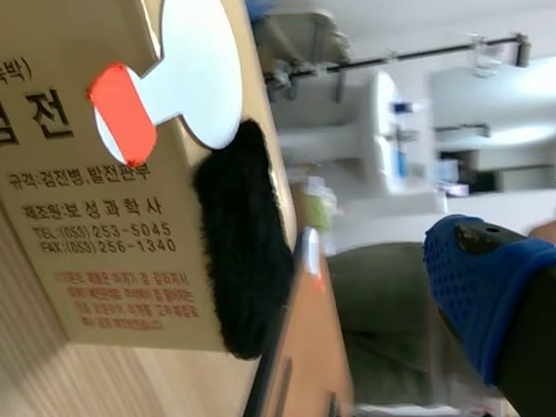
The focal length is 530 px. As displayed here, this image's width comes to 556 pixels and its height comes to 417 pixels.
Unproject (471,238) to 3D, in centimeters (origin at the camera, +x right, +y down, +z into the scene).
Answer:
(3.5, 0.5, 9.7)

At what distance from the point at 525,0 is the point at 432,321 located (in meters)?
1.75

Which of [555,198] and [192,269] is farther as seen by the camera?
[555,198]

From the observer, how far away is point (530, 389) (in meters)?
0.08

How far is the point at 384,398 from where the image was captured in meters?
1.05

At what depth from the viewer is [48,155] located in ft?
0.72

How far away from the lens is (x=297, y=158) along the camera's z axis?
2486 mm

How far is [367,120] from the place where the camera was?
2.27 metres

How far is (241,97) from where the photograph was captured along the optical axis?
26.0 centimetres

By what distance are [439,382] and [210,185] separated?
908 mm

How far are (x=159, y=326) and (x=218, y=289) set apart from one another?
0.05 meters

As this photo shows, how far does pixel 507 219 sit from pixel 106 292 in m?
2.43

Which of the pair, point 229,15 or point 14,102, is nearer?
point 14,102

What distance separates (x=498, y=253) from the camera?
0.291 feet

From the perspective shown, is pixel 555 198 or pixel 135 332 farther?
pixel 555 198

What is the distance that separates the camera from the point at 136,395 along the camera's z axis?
0.35 m

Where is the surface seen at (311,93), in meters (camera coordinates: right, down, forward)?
(0.159, -0.550, 2.554)

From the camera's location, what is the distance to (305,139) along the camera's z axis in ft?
8.06

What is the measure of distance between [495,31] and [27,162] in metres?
2.50

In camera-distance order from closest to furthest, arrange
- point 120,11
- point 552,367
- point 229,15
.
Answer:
point 552,367, point 120,11, point 229,15

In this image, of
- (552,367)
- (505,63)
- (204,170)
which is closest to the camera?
(552,367)

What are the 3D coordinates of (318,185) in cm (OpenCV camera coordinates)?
(17.1, -9.8, 228.1)

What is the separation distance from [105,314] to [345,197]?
2280 millimetres
